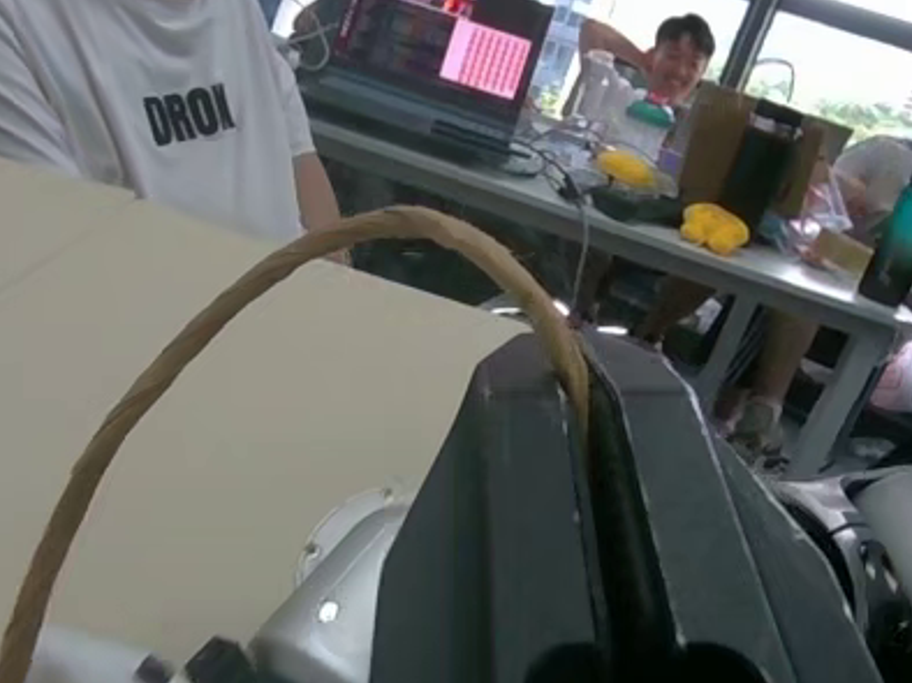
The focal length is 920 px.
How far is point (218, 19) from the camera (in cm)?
96.0
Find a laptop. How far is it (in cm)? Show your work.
Location: (436, 52)
Edge pixels: (340, 27), (527, 88)
Span in the image = sqrt((527 - 340)**2 + (88 - 27)**2) = 197 px
Real span ~ 30.3 cm
Distance = focal length * real span / span in the image = 920 * 30.3 / 197 = 141.5 cm
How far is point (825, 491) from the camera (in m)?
0.331
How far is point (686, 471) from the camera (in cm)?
6.9
